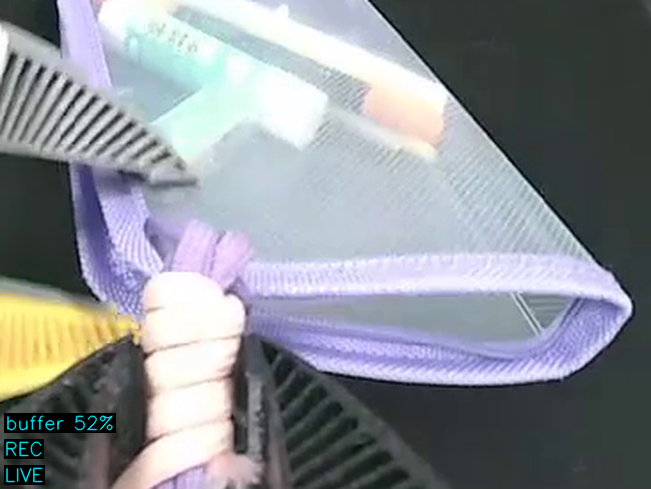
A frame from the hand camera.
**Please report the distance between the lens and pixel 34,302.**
Pixel 34,302 appears at a camera distance of 174 millimeters.

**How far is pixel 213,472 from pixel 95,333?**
A straight line from pixel 213,472 to pixel 95,333 would be 75 millimeters long.

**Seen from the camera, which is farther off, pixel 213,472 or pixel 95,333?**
From the camera's viewpoint, the farther of pixel 213,472 and pixel 95,333 is pixel 95,333.

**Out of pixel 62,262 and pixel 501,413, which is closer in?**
Between pixel 501,413 and pixel 62,262, the nearer to the camera turns out to be pixel 62,262.

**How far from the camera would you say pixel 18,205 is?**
Pixel 18,205 sits 298 millimeters from the camera.

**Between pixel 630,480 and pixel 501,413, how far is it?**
Measured point to point, pixel 501,413 and pixel 630,480 are 87 millimeters apart.

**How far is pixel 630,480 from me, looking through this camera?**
Measured from the camera, pixel 630,480 is 424 millimeters away.

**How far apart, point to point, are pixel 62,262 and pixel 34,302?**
Pixel 62,262 and pixel 34,302 sit about 136 millimeters from each other.

